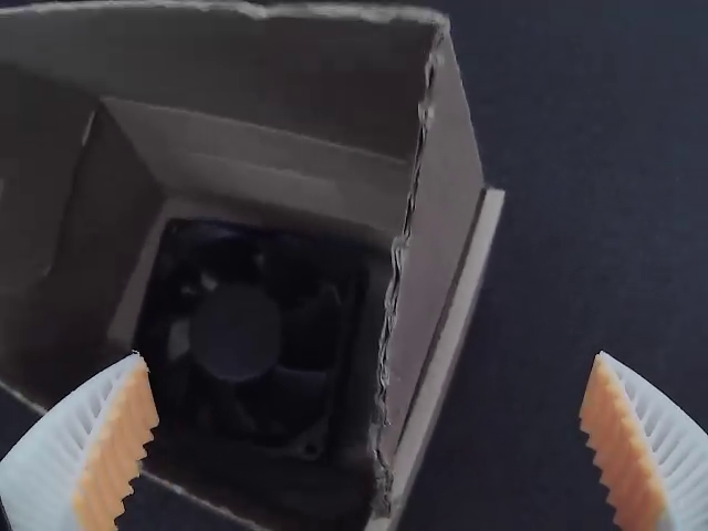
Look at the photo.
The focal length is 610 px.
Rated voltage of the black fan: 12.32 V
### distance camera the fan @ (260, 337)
0.254 metres.

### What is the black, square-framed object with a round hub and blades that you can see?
A cooling fan

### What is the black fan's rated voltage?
12.32 V

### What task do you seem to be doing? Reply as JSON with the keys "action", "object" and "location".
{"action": "picking up or placing", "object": "black fan", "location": "open cardboard box"}

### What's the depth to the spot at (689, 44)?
0.332 metres.

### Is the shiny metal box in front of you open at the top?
The box is open, but it's made of cardboard, not shiny metal.

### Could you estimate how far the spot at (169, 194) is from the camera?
0.308 metres.

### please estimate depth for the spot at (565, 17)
0.346 metres.

